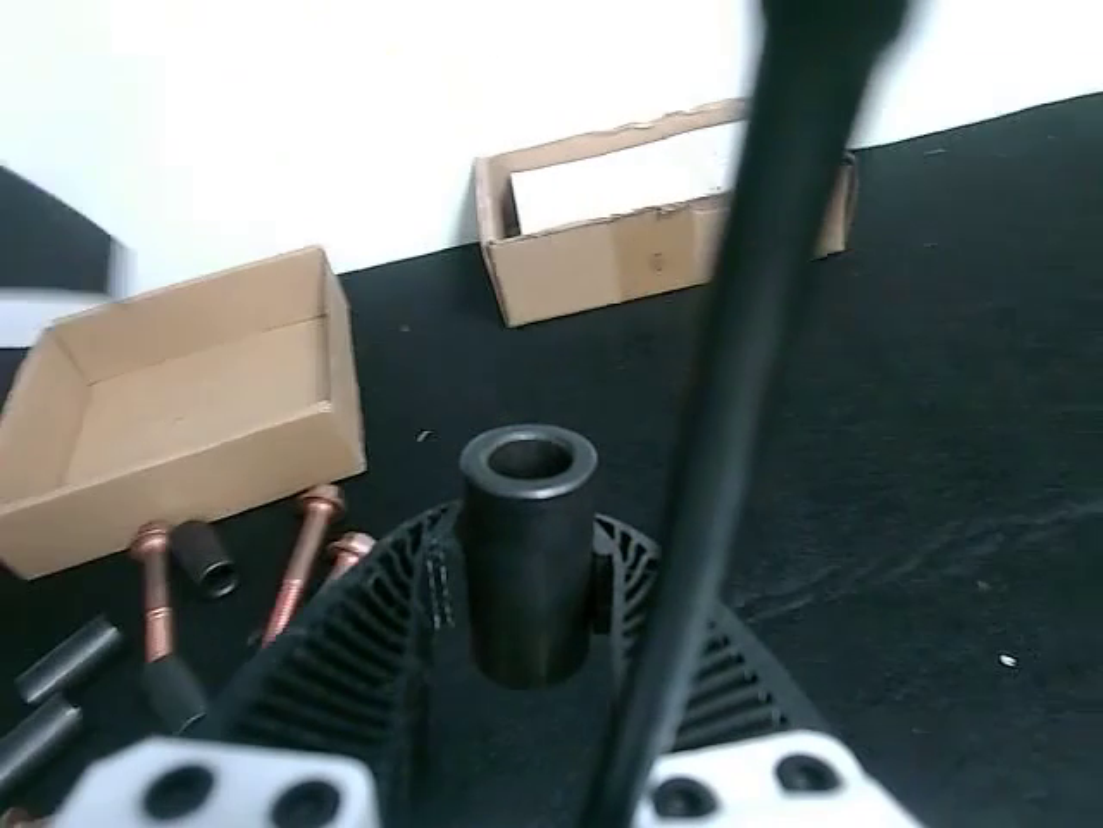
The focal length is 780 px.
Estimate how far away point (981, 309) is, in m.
0.336
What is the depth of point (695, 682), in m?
0.089
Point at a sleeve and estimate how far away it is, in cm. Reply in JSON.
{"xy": [526, 501], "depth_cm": 10.1}
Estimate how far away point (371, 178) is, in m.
0.446
